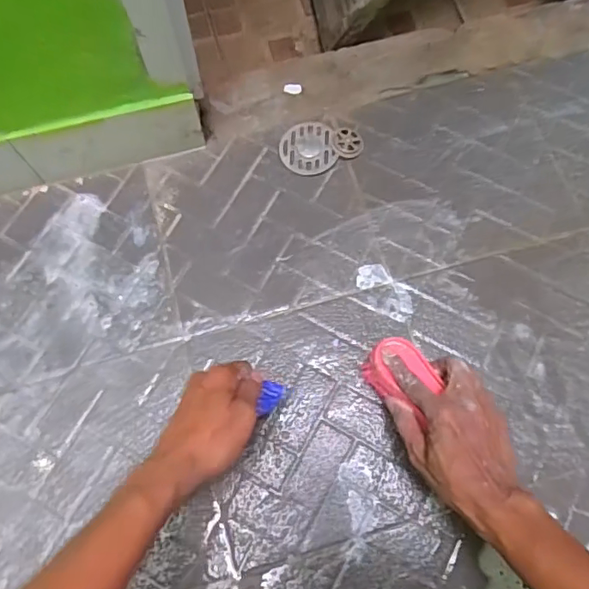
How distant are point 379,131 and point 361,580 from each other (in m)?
0.51

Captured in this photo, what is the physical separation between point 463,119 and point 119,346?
509mm

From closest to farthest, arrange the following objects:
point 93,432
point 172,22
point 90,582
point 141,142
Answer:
point 90,582 < point 172,22 < point 93,432 < point 141,142

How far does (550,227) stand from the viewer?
2.034ft

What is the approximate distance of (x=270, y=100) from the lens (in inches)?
26.90

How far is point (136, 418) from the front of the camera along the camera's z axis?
1.833 ft

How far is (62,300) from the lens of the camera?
597 millimetres

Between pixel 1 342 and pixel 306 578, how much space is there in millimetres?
414

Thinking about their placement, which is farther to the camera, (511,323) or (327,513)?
(511,323)

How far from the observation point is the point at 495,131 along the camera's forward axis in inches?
26.10

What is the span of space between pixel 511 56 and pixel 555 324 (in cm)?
36.3

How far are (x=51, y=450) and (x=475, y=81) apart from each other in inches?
26.75

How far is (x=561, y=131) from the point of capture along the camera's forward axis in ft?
2.17

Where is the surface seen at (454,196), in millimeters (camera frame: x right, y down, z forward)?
(196, -121, 637)

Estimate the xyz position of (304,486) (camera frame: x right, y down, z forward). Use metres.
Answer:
(0.010, 0.196, 0.530)

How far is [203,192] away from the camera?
63.8cm

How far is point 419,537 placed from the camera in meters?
0.52

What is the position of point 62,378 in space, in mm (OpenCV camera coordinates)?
(-256, 92, 574)

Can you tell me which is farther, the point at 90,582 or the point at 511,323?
the point at 511,323

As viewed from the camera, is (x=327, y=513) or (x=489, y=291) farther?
(x=489, y=291)

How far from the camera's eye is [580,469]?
0.54 m

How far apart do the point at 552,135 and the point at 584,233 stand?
138mm

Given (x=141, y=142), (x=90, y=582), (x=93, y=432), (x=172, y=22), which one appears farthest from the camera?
(x=141, y=142)
